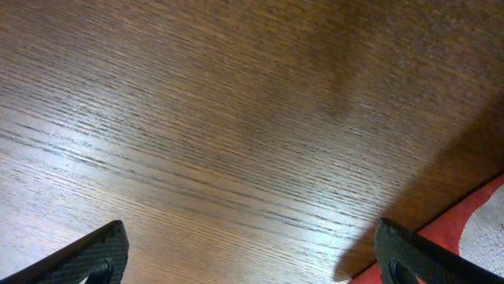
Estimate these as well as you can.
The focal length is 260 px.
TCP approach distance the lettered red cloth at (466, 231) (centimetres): 2.2
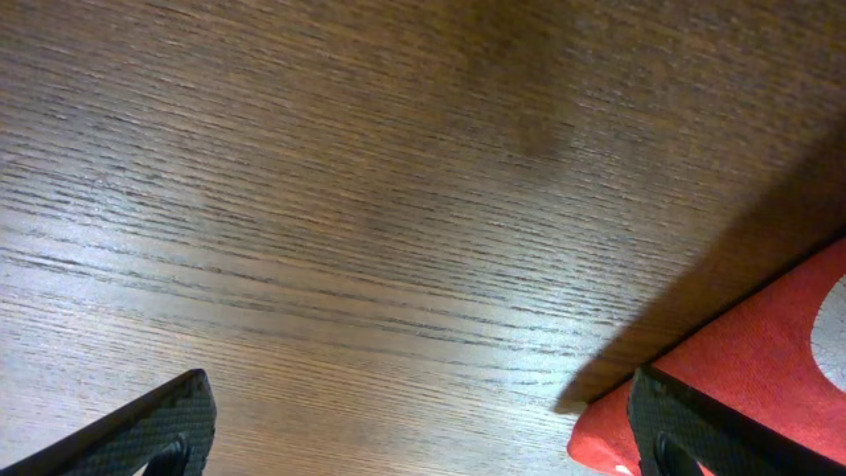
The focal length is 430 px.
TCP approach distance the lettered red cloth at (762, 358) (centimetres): 2.3
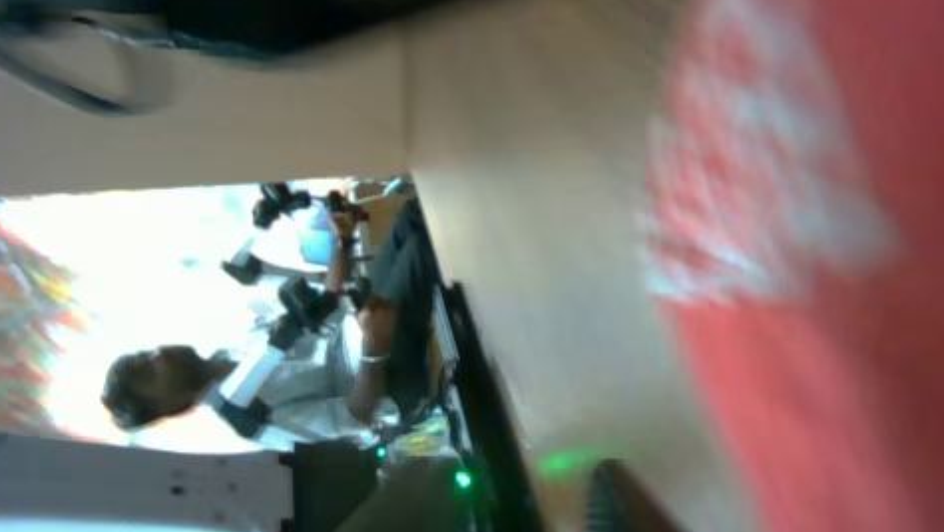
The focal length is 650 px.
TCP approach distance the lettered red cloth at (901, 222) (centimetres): 4.3
